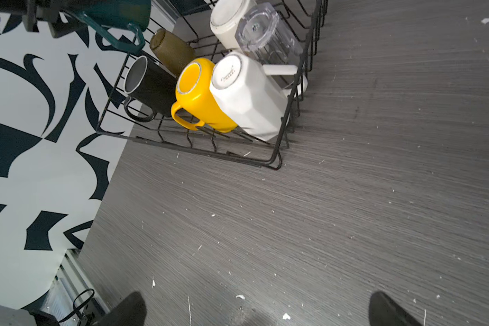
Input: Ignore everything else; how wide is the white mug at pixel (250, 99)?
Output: around 4.1in
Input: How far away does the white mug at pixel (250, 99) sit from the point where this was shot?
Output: around 11.1in
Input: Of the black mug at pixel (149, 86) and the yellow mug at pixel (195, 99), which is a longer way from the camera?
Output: the black mug
